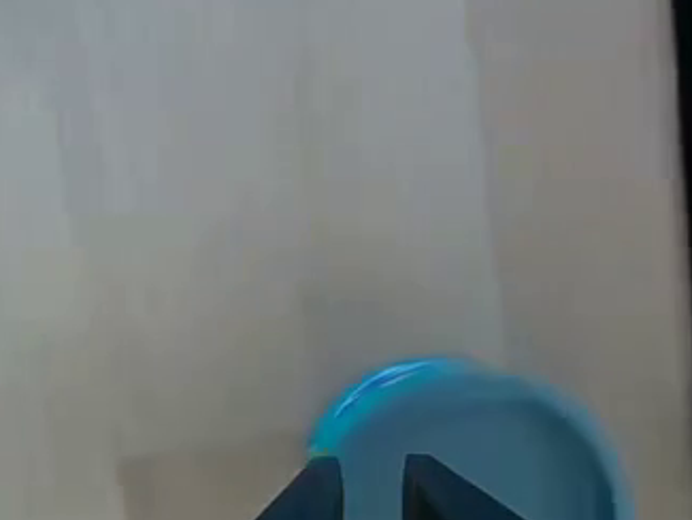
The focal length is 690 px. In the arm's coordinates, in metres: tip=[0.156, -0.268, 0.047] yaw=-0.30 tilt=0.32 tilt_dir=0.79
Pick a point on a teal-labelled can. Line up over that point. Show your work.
Teal-labelled can: pixel (437, 408)
Where the gripper would land: (307, 431)
Error right in the image ≈ 0.026 m
Error up in the image ≈ 0.007 m
Image right, in the arm's axes = (cos(yaw), sin(yaw)) = (cos(-0.30), sin(-0.30)) = (0.955, -0.296)
Image up, in the arm's axes = (-sin(yaw), cos(yaw)) = (0.296, 0.955)
Move = error right * image right + error up * image up = 0.026 * (0.955, -0.296) + 0.007 * (0.296, 0.955) = (0.027, -0.001) m
New position = tip + move = (0.156, -0.268) + (0.027, -0.001) = (0.183, -0.269) m
Length of the move = sqrt(0.027^2 + (-0.001)^2) = 0.027 m
Lined up to begin with (within 0.02 m)? 0.027 >= 0.02, so no
